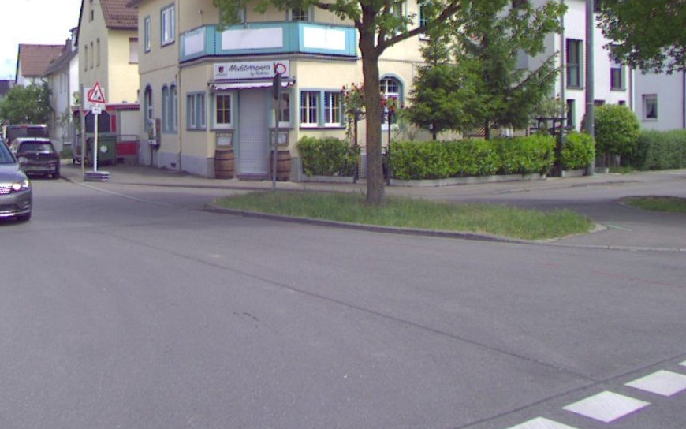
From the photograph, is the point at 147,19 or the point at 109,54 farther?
the point at 109,54

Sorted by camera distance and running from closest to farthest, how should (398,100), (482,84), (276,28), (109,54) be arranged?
(276,28)
(482,84)
(398,100)
(109,54)

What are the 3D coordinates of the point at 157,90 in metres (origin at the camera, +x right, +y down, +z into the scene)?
(-7.62, -4.86, 31.36)

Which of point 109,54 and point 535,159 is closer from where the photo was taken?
point 535,159

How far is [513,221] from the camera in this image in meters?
13.2

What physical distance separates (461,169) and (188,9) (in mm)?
10974

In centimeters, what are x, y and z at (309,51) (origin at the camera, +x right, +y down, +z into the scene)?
(-109, -511, 2558)

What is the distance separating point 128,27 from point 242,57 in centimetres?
1662

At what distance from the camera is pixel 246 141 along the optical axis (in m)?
25.9

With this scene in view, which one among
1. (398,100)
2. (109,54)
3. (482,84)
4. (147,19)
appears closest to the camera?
(482,84)

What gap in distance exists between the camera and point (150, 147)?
1257 inches

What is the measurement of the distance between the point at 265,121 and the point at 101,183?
18.9 ft

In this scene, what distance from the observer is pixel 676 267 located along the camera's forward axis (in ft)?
30.6

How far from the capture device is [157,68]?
102 ft

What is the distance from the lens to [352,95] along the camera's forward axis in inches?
992

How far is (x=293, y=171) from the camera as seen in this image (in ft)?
84.0

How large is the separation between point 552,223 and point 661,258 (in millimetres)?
3026

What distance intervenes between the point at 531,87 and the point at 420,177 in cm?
520

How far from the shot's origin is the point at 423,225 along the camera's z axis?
1269cm

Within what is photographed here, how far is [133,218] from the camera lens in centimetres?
1343

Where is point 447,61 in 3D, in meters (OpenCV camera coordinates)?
(3.33, -4.86, 26.52)

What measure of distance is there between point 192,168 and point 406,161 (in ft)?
24.7

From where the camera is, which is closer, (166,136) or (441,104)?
(441,104)
